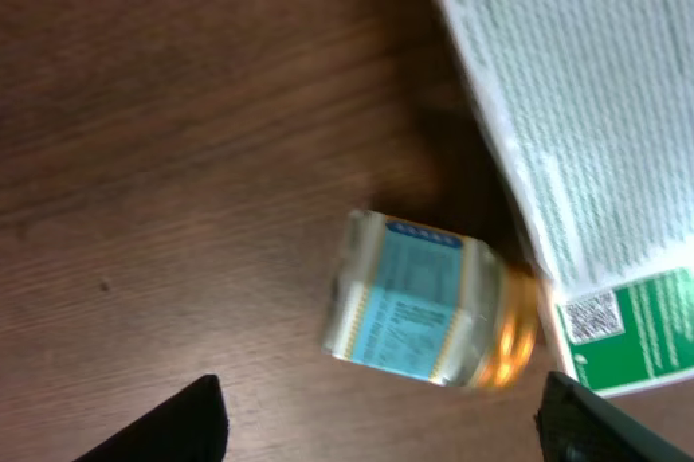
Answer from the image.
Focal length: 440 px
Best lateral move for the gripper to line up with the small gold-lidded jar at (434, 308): right.
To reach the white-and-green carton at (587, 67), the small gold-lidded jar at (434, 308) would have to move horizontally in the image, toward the right.
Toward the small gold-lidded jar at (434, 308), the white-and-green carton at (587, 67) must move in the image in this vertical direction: down.
